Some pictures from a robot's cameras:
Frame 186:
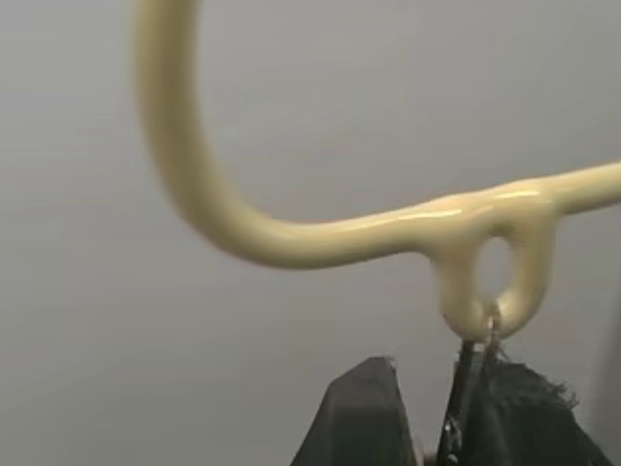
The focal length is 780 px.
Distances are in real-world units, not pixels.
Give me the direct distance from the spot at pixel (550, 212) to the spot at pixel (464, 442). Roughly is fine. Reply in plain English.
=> Straight line: 1 in.
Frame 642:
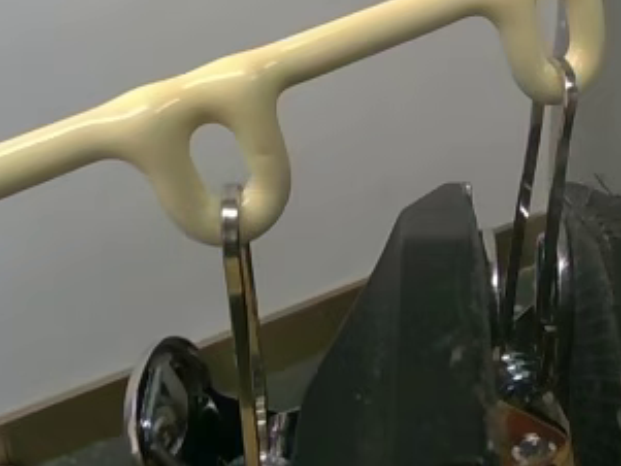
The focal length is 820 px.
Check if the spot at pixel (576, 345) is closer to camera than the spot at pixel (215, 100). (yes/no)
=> Yes
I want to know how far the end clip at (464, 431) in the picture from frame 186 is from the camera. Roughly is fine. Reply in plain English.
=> It's 3 in away.
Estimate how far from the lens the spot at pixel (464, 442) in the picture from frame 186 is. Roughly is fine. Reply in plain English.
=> It's roughly 3 in from the lens.
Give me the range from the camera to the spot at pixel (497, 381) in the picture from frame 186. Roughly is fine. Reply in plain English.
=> Somewhere near 3 in.
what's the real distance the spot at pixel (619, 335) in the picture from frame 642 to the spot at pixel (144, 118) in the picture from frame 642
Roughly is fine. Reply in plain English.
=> About 2 in apart.
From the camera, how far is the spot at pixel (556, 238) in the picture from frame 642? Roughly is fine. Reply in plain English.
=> 3 in.
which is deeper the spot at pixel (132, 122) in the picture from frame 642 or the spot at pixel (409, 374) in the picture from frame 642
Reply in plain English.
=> The spot at pixel (132, 122) in the picture from frame 642 is further.
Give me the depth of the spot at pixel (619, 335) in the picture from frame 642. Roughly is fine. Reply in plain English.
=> I'd say 3 in.
